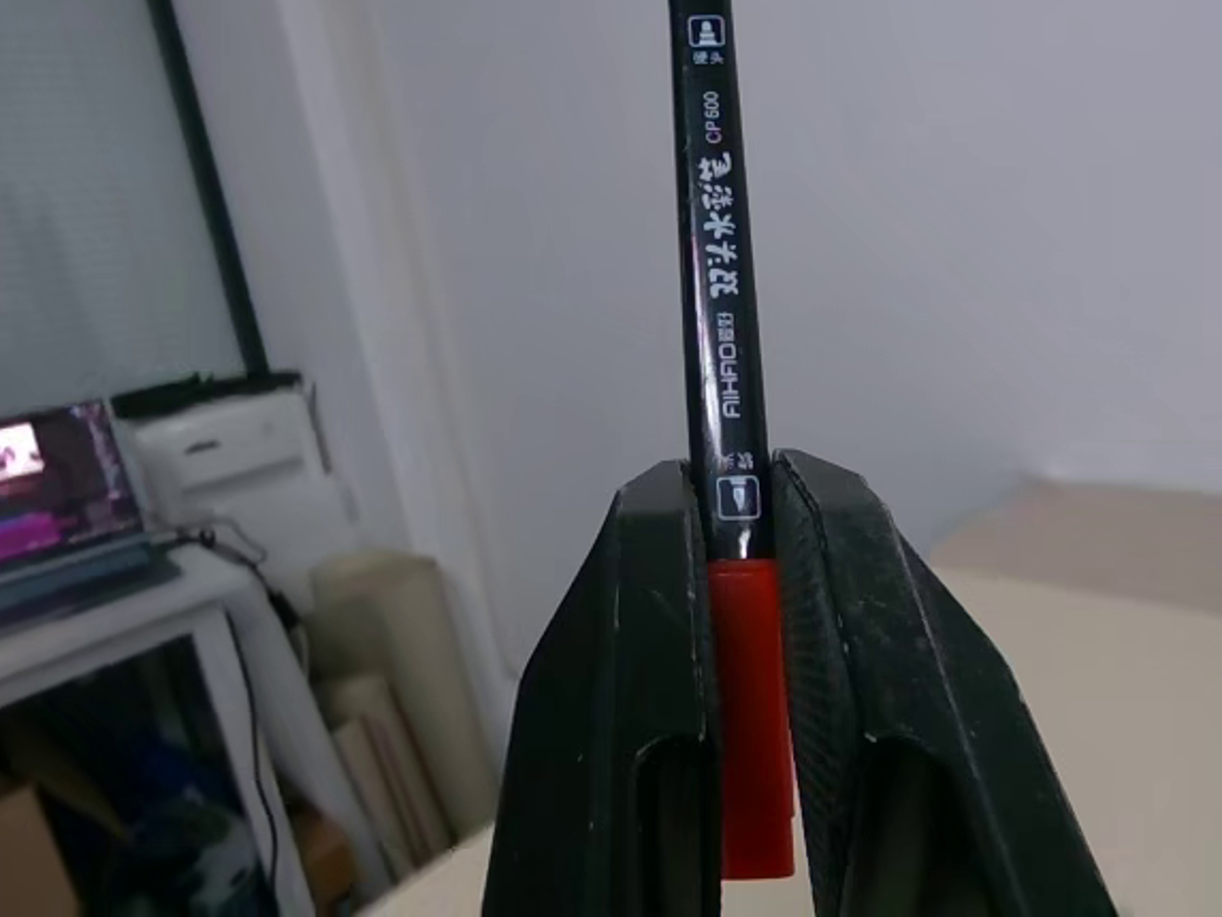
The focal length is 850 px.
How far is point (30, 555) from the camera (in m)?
1.021
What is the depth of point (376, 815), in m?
1.190
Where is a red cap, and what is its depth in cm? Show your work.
Pixel: (745, 587)
Edges: (744, 562), (760, 877)
Apparent size = sqrt((760 - 744)**2 + (877 - 562)**2) = 315 px
Physical size ~ 3.1 cm
Distance from the camera = focal length * physical size / apparent size = 850 * 3.1 / 315 = 8.4 cm
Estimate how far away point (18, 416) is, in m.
1.020
